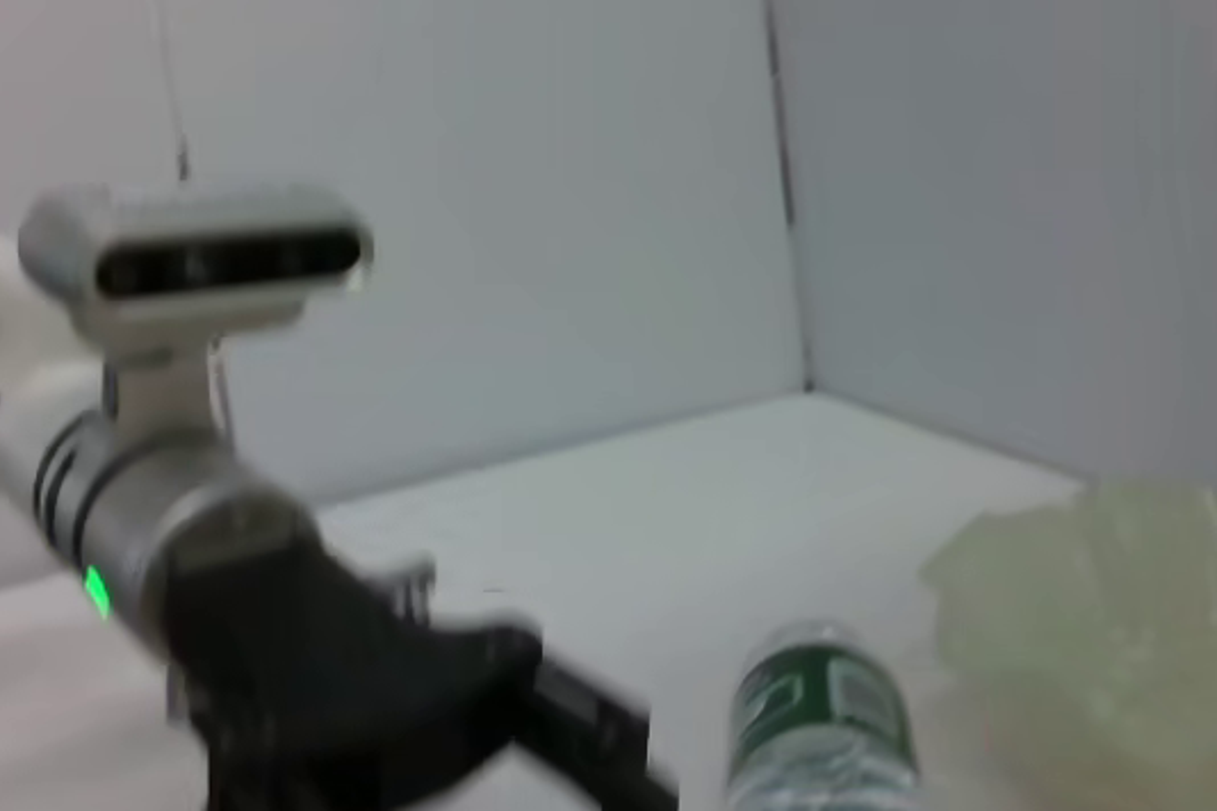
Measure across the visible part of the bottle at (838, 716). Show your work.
True size ≈ 5.4 cm
Edge pixels: (732, 716), (905, 716)
Apparent size = 905 - 732 = 173 px
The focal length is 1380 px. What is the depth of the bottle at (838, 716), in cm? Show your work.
Depth = focal length * true size / apparent size = 1380 * 5.4 / 173 = 43.1 cm
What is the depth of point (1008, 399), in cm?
80.8
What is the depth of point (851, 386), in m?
0.970
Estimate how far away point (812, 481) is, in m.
0.811
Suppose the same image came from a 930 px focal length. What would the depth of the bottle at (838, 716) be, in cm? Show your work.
Depth = focal length * true size / apparent size = 930 * 5.4 / 173 = 29.0 cm
